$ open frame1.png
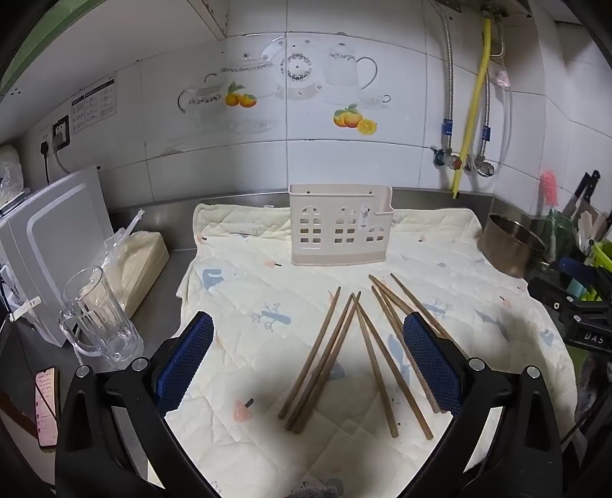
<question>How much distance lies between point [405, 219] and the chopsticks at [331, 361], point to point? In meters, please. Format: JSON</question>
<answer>{"answer_m": 0.41}</answer>
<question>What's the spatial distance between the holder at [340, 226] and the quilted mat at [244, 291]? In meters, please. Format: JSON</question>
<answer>{"answer_m": 0.20}</answer>
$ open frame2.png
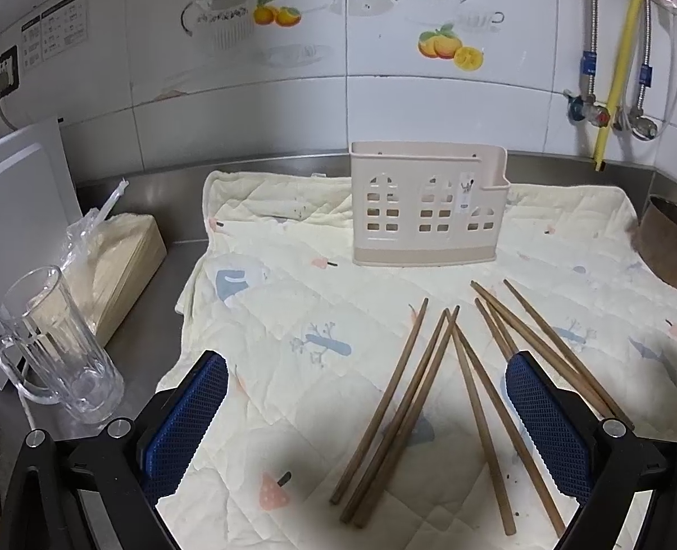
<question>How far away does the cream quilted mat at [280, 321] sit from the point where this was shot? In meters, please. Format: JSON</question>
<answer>{"answer_m": 0.36}</answer>
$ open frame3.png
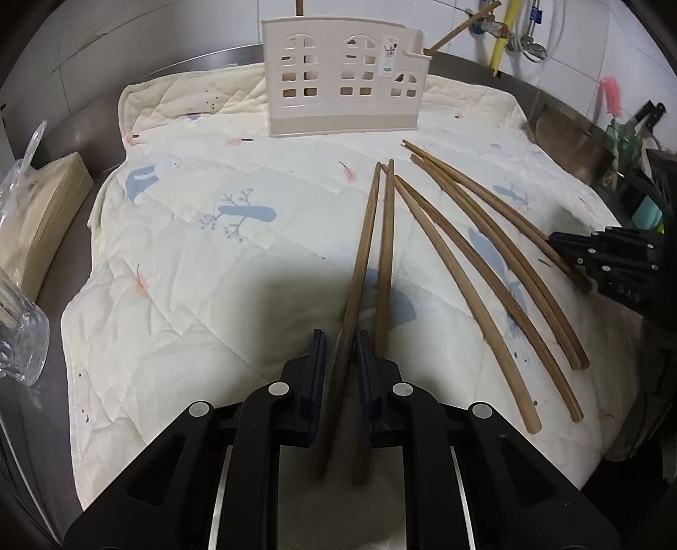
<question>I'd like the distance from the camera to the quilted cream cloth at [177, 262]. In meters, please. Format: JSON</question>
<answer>{"answer_m": 0.15}</answer>
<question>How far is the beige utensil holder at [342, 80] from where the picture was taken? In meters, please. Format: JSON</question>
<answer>{"answer_m": 0.22}</answer>
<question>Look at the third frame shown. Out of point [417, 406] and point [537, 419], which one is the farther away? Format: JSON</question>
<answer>{"answer": "point [537, 419]"}</answer>
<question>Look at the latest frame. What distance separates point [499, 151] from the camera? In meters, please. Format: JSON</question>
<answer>{"answer_m": 0.29}</answer>
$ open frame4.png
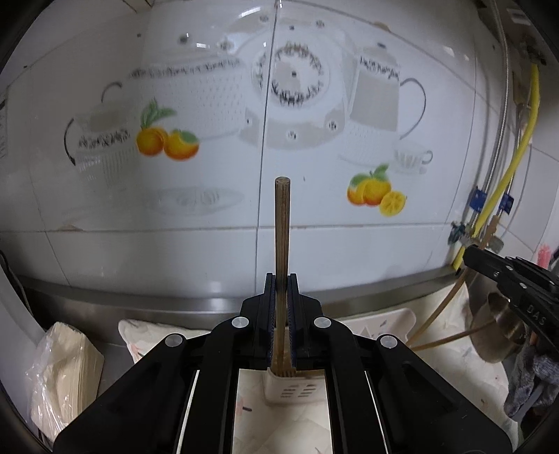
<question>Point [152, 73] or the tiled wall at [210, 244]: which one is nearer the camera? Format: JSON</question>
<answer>{"answer": "point [152, 73]"}</answer>
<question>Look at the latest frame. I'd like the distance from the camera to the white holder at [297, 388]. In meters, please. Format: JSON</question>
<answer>{"answer_m": 0.18}</answer>
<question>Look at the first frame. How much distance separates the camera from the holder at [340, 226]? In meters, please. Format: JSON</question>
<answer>{"answer_m": 0.41}</answer>
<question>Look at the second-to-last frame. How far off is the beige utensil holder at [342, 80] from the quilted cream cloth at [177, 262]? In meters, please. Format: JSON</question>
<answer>{"answer_m": 0.24}</answer>
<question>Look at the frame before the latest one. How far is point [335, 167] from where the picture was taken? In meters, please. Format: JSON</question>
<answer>{"answer_m": 0.22}</answer>
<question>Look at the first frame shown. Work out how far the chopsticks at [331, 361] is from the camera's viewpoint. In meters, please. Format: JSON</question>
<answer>{"answer_m": 0.27}</answer>
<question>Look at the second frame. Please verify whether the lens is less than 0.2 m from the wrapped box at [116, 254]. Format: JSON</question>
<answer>{"answer": false}</answer>
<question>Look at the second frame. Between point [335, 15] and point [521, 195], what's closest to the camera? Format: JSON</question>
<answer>{"answer": "point [335, 15]"}</answer>
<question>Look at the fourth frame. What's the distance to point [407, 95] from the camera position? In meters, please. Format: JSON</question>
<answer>{"answer_m": 0.19}</answer>
